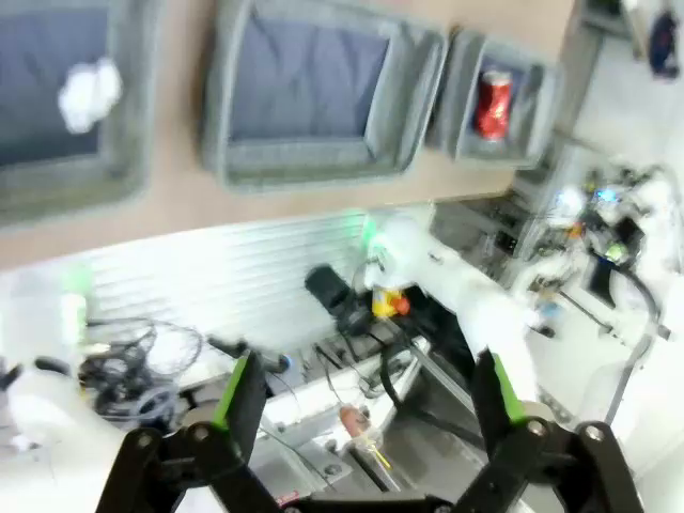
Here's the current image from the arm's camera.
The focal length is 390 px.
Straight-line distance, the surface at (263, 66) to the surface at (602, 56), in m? ~3.593 meters
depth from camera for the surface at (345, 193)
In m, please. ~0.601 meters
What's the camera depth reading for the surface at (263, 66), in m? ~0.394 meters
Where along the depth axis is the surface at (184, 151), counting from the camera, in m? ~0.406 meters
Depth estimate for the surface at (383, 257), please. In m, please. ~0.921 meters
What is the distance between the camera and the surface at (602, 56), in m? ~2.556 meters
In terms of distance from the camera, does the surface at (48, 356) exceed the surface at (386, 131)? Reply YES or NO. NO
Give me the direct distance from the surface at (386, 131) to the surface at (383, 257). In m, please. ~0.424 meters
